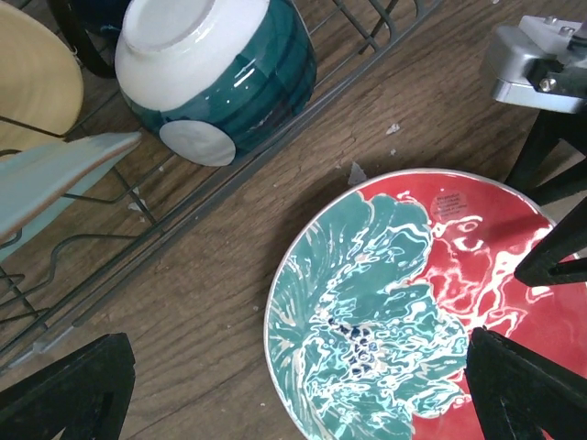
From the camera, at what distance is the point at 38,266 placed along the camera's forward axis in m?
0.28

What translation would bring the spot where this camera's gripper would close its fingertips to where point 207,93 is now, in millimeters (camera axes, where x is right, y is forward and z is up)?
(-43, 73, 96)

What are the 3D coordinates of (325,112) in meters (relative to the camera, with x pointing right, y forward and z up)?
(0.020, 0.258, 0.080)

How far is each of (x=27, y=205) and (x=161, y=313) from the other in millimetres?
177

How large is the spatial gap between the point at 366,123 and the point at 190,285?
0.581 ft

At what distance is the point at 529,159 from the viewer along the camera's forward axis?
224mm

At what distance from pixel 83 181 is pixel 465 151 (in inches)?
10.93

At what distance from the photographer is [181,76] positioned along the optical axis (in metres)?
0.17

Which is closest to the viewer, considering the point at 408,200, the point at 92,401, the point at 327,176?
the point at 92,401

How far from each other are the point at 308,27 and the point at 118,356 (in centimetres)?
25.2

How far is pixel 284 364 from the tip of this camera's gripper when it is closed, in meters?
0.16

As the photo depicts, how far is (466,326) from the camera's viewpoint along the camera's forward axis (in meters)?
0.25

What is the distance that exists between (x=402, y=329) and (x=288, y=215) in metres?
0.11

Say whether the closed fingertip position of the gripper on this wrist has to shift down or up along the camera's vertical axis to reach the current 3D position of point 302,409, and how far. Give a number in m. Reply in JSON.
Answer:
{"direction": "down", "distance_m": 0.092}

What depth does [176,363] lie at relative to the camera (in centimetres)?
27.1

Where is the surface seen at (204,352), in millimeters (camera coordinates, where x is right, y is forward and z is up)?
(-70, 270, -98)

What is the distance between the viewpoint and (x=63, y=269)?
0.898 ft

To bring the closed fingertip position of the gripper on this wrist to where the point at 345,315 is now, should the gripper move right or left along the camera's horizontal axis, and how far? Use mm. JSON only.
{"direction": "right", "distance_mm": 33}

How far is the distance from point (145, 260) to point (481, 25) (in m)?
0.30

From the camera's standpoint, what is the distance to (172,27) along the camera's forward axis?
168 millimetres

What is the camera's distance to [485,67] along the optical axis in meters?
0.17

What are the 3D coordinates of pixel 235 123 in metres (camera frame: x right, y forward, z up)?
(-0.030, 0.176, 0.049)

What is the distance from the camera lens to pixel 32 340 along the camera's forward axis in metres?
0.28

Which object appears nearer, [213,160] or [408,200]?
[213,160]

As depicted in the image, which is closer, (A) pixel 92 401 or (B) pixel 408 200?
(A) pixel 92 401

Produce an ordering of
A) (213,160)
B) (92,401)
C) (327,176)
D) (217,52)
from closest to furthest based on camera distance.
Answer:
(92,401) → (217,52) → (213,160) → (327,176)

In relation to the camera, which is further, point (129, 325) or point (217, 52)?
point (129, 325)
